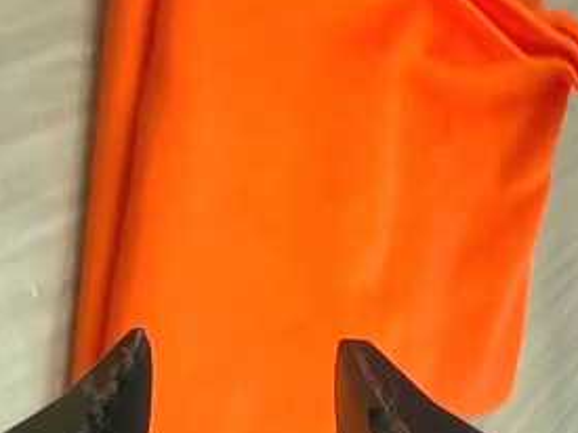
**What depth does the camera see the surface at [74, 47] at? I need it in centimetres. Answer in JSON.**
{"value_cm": 20.8}

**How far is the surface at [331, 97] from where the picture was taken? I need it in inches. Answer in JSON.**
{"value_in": 10.4}

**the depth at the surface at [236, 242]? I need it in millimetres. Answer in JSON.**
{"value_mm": 240}

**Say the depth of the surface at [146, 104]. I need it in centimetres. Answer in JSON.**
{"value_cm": 21.6}

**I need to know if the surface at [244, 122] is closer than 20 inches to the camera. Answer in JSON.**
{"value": true}

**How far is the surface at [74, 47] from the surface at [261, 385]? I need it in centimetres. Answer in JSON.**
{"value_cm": 11.5}

